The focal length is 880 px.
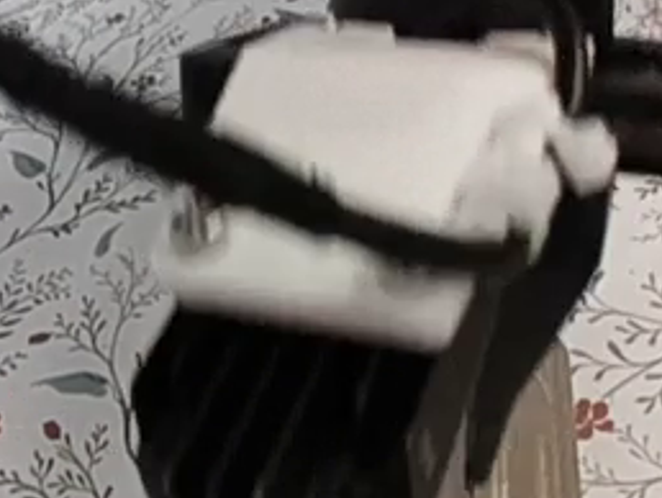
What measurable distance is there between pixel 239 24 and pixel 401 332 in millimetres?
471

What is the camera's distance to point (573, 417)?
11.38 inches

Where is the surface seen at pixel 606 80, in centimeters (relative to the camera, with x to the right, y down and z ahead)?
(4.5, -2.7, 13.7)

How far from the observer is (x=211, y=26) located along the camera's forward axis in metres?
0.537

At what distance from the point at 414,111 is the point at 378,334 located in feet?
0.091

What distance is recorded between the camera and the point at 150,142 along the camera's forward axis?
3.38 inches

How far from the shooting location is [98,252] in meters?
0.385

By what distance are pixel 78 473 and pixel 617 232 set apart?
0.249m

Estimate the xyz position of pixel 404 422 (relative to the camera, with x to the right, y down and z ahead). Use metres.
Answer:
(0.008, 0.019, 0.093)

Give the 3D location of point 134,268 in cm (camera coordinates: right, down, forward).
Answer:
(-8.6, 0.9, 37.7)

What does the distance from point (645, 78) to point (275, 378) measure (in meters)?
0.083

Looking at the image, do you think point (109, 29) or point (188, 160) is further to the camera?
point (109, 29)

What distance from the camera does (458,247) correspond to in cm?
9.5

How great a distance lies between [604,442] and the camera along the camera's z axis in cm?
29.9

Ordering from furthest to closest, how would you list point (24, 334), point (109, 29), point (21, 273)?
point (109, 29)
point (21, 273)
point (24, 334)

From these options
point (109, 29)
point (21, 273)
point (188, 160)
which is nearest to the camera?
point (188, 160)

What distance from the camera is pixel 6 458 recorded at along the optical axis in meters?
0.304

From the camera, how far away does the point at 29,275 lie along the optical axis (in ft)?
1.237

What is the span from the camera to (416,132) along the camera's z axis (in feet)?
0.330

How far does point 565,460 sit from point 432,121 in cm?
19.9

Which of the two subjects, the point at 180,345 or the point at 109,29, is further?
the point at 109,29

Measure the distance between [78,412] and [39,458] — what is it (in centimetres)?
2.4
